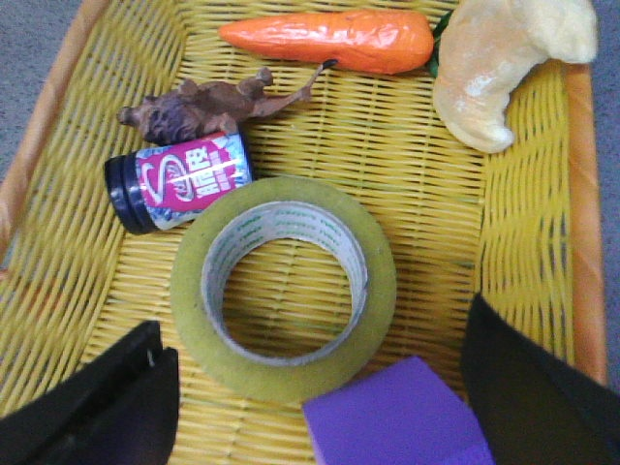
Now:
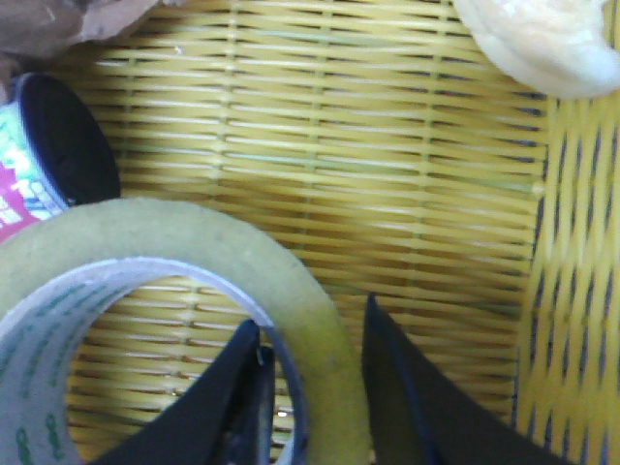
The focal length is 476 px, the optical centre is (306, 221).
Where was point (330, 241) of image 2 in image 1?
hidden
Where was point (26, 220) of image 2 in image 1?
[229, 190]
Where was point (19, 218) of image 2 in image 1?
[229, 187]
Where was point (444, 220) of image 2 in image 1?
[432, 216]
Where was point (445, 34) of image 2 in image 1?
[431, 125]
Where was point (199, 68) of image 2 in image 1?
[302, 136]
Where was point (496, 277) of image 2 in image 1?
[460, 247]
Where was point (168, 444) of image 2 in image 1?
on the gripper
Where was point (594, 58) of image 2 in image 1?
[499, 132]
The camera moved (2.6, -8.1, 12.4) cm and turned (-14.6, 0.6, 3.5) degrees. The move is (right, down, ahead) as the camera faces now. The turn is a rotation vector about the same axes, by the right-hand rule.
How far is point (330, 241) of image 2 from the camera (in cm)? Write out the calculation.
Same point in image 1: hidden, so can't triangulate
Depth by eye ≈ 16.0 cm
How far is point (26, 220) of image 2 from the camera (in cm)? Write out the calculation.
Same point in image 1: (229, 190)
Lens distortion: small
With the camera's turn undone = (229, 190) rotated by (14.6, -0.6, -3.5) degrees = (214, 69)
Parallax in x = 214 − 26 = 188 px
Pixels from centre = 214 − 306 = -92 px
Depth = (focal length × move right − pixels from centre × move ahead) / parallax = (476 × 2.6 − (-92) × 12.4) / 188 = (1237.6 − (-1140.8)) / 188 = 2378.4 / 188 = 12.7 cm
